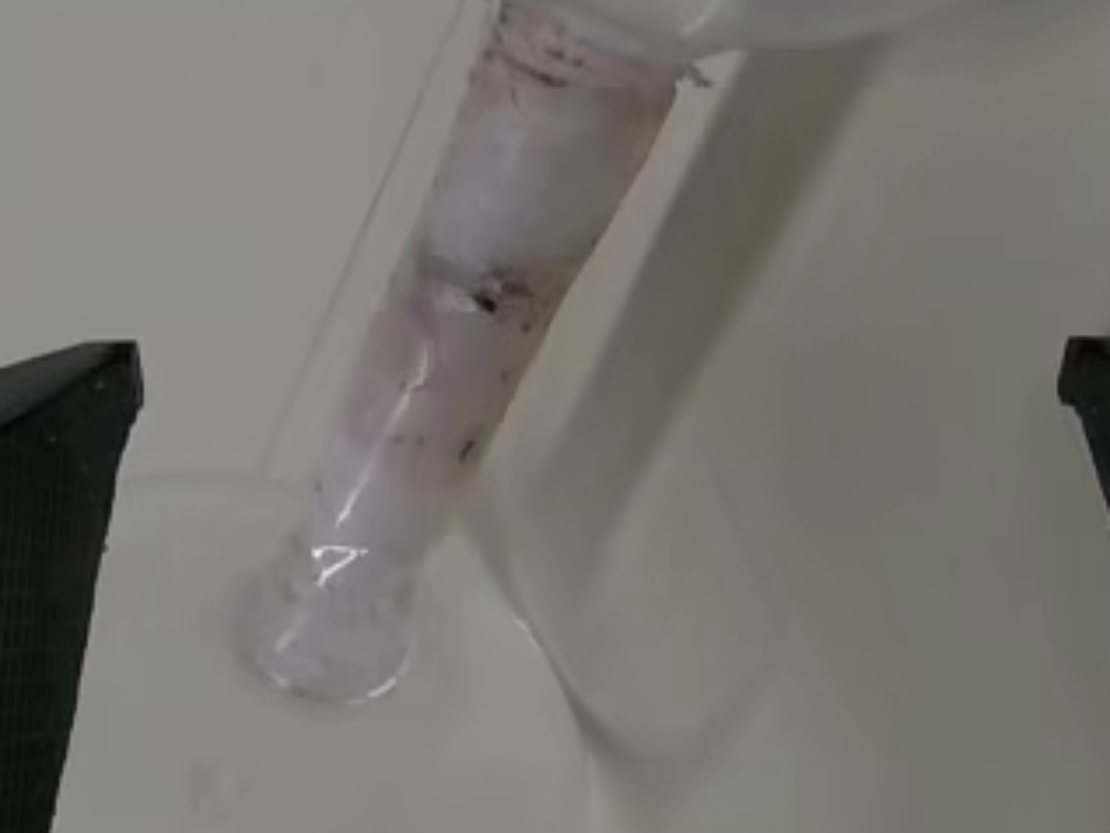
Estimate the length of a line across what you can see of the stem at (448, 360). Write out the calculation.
Physical span ≈ 1.5 cm
Endpoints: (367, 327), (516, 389)
Span in the image = √((516 − 367)² + (389 − 327)²) = 161 px
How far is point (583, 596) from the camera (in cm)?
16.1
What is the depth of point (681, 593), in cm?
14.7
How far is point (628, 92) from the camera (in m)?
0.106
